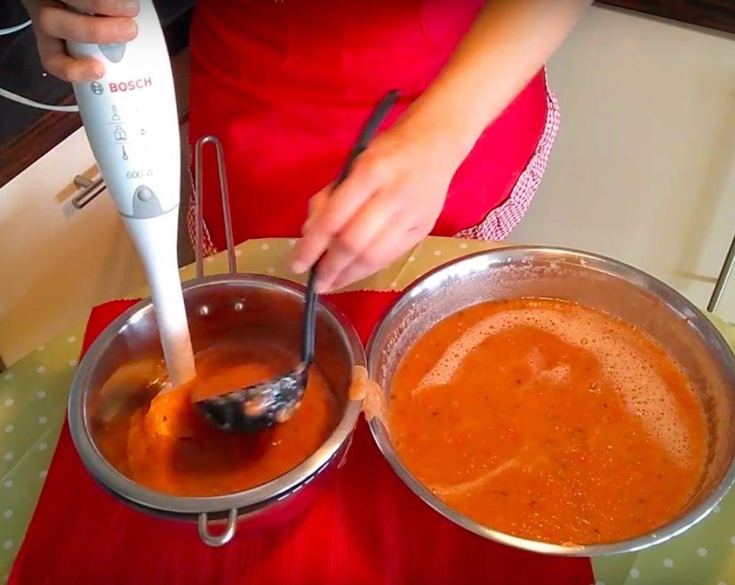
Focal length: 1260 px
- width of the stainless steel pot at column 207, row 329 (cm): 20.5
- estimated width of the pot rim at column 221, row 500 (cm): 18.5
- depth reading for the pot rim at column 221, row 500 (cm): 75.9
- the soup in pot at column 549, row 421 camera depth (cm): 89.5
